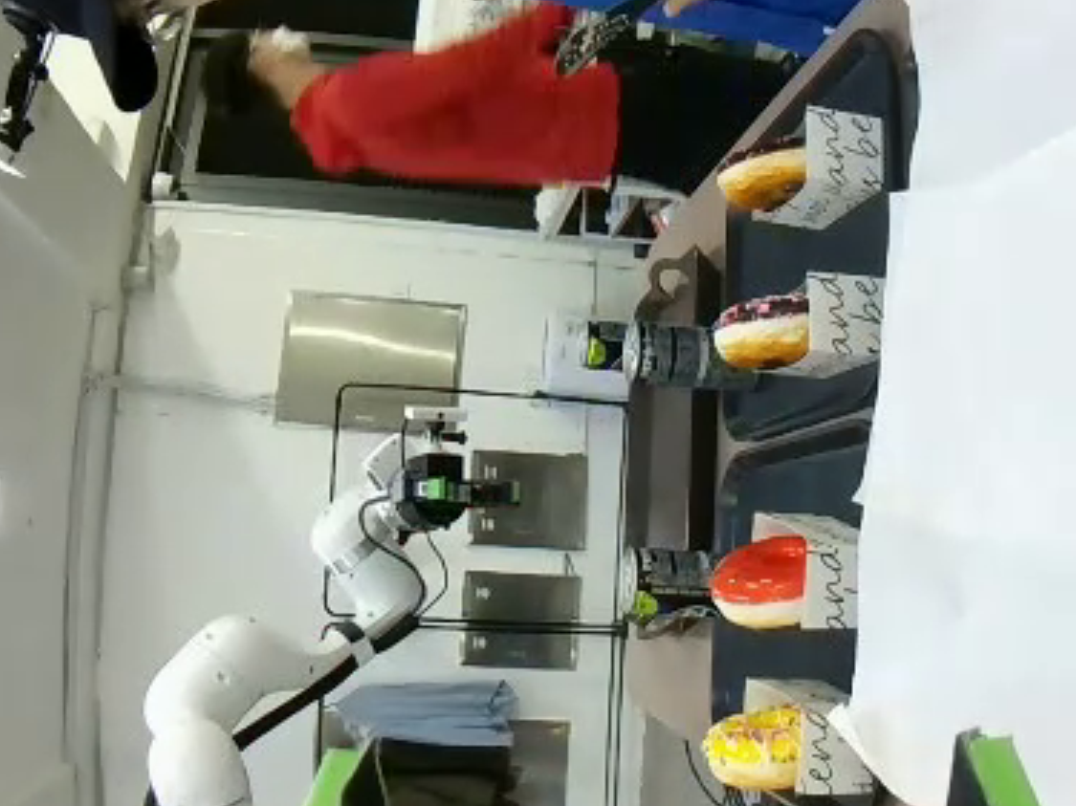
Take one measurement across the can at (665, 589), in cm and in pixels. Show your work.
Physical span ≈ 8.1 cm
Edge pixels: (665, 549), (665, 629)
Span in the image = 629 - 549 = 80 px
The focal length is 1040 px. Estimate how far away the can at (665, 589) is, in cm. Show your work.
Distance from the camera = focal length · physical span / span in the image = 1040 · 8.1 / 80 = 105.3 cm
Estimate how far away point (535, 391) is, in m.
4.806
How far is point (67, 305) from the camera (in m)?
4.042
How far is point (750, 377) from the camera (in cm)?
87.5
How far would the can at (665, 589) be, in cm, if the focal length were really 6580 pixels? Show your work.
Distance from the camera = focal length · physical span / span in the image = 6580 · 8.1 / 80 = 666.2 cm
